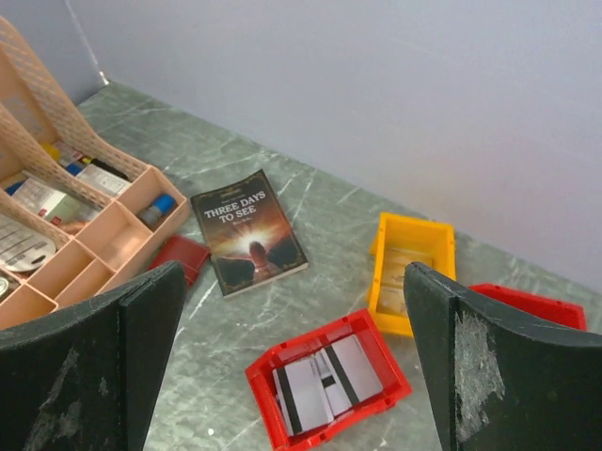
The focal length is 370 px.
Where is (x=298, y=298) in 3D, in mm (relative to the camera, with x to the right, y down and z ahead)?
(-15, 121, 592)

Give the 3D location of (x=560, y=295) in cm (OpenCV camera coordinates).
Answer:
(43.1, 12.4, 62.5)

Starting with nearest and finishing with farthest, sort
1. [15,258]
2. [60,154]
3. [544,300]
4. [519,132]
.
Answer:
1. [519,132]
2. [544,300]
3. [15,258]
4. [60,154]

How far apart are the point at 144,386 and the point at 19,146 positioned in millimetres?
661

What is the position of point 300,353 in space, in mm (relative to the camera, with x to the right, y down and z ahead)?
(-11, 183, 517)

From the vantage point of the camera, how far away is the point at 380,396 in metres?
0.502

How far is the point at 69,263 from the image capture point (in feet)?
1.738

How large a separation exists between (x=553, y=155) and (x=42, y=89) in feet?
2.491

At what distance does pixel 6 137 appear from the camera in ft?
1.925

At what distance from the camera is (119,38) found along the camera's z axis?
0.742m

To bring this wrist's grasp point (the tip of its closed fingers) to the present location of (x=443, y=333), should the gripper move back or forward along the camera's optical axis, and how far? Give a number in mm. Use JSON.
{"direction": "back", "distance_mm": 44}

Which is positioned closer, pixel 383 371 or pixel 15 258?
pixel 383 371

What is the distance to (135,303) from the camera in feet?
0.353

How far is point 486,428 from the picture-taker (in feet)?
0.272

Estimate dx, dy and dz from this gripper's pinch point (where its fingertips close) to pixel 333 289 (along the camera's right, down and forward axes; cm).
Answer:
(4.4, 9.2, 45.4)

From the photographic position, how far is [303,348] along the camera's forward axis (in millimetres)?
497

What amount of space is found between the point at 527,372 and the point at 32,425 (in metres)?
0.091

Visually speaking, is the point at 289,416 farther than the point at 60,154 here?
No

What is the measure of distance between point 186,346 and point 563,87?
589mm

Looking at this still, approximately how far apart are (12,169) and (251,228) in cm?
42.8

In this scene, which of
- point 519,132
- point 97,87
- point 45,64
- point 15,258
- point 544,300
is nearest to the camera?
point 519,132

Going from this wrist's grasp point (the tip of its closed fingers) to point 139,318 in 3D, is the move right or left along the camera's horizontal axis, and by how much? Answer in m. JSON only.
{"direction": "left", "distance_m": 0.047}

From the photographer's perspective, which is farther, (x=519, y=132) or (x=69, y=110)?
(x=69, y=110)

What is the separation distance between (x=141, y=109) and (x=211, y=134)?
0.579 feet

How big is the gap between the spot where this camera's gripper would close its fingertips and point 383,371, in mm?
408

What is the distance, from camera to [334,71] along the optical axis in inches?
21.90

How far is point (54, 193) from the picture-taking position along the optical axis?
58.8cm
